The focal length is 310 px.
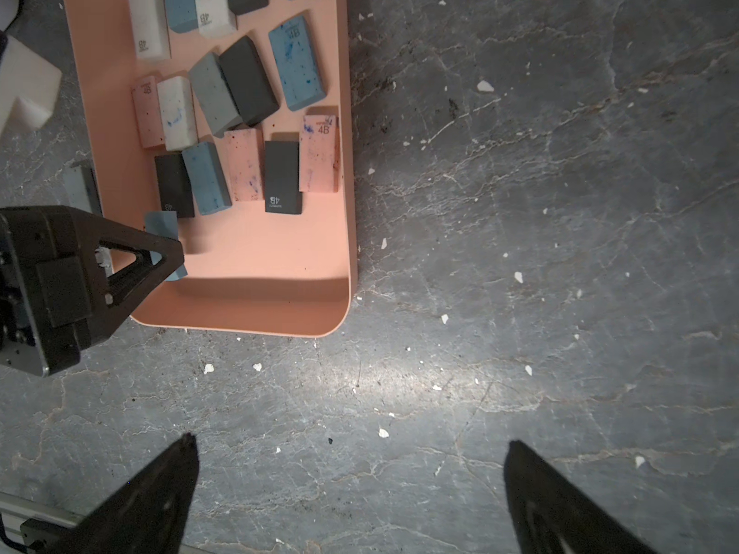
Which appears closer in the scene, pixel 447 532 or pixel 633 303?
pixel 633 303

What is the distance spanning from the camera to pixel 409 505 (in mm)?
247

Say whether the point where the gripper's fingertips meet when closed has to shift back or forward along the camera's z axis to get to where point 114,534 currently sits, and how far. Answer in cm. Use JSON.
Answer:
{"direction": "back", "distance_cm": 3.5}

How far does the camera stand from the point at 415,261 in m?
0.210

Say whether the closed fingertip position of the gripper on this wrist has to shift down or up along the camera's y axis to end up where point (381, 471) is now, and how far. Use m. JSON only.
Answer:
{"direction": "down", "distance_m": 0.094}

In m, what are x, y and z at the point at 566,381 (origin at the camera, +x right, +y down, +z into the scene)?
(0.124, 0.062, 0.203)

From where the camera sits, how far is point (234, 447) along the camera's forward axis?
0.281 metres

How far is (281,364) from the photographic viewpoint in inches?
9.95

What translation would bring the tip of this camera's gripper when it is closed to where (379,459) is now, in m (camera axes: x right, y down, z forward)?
(0.011, 0.084, 0.151)

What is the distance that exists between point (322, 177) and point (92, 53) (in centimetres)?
17.6

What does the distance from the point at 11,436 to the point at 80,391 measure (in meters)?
0.165

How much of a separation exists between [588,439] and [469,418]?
0.072m

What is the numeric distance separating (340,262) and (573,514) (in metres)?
0.177

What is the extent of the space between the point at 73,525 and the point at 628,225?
2.047ft

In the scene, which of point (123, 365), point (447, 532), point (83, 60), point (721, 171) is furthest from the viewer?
point (123, 365)

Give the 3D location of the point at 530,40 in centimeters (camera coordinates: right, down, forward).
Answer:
(8.8, -12.0, 17.4)

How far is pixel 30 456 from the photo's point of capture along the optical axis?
36.8 cm

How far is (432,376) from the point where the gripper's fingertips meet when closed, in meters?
0.137

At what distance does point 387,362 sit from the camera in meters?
0.229

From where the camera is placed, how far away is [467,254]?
202 mm

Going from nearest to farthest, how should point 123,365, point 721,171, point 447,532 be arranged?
point 721,171 < point 447,532 < point 123,365

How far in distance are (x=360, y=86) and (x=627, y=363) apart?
0.228m

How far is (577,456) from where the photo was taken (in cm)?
21.1

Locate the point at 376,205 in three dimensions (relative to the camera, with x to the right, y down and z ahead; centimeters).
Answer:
(0.4, -4.5, 21.0)

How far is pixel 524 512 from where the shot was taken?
86 mm

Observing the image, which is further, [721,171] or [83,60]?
[83,60]

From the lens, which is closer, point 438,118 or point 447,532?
point 438,118
